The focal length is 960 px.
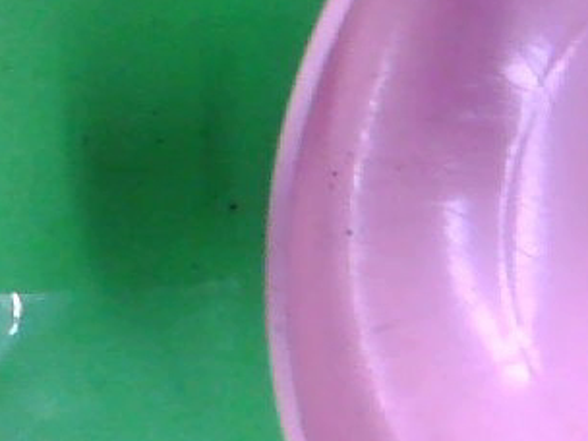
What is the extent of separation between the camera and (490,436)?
17.9cm

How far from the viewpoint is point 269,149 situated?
0.170 m

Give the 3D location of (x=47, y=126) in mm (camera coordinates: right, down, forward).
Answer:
(-42, -16, 165)

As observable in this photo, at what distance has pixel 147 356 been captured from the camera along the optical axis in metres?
0.181

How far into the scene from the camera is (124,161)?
0.169m

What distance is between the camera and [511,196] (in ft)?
0.551

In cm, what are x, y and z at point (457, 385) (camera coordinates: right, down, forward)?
(2.9, 2.9, 17.6)

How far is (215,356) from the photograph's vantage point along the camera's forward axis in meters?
0.183

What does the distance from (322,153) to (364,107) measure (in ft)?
0.035

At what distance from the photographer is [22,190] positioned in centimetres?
16.9

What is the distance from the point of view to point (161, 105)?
0.166 metres

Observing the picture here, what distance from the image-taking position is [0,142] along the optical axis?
0.166m

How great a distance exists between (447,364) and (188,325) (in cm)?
4.7

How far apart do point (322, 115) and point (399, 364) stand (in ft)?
0.156

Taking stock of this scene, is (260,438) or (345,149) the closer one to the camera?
(345,149)

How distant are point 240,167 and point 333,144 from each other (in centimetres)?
2.0

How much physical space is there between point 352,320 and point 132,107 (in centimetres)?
5.3

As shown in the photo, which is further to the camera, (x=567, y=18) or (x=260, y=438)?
(x=260, y=438)

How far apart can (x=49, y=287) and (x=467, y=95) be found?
3.19 inches

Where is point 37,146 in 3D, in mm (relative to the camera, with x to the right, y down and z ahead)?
(-44, -13, 166)
